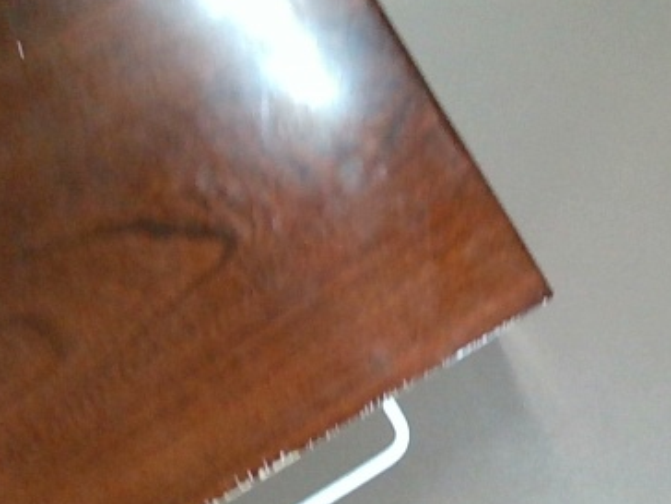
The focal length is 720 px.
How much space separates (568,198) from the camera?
21.38 inches

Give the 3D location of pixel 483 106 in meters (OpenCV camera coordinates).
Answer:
(0.115, -0.112, 0.554)

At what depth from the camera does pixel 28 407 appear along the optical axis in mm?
329

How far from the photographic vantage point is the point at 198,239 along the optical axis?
0.334 m

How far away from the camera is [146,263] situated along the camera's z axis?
0.334m

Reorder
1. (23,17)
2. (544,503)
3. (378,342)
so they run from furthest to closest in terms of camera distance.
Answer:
(544,503), (23,17), (378,342)

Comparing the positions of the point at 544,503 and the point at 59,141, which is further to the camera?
the point at 544,503

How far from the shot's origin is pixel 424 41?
56.1cm

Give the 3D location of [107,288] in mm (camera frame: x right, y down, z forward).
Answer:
(-100, 17, 333)

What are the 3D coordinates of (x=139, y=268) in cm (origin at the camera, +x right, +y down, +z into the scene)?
(-8.7, 0.8, 33.4)

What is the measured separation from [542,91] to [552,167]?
0.059m

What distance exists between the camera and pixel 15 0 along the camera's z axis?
0.350m

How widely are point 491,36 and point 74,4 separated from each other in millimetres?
321

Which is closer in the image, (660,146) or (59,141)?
(59,141)

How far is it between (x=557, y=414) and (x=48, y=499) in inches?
14.15

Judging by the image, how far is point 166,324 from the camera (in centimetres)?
33.0

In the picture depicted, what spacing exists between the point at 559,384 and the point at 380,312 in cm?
26.2

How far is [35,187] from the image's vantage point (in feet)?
1.115

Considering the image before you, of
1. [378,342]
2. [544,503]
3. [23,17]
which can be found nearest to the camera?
[378,342]

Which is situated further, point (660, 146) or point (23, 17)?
point (660, 146)

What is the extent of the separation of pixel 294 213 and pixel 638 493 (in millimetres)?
373

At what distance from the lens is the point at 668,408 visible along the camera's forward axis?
52.2cm

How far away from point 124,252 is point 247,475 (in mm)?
114
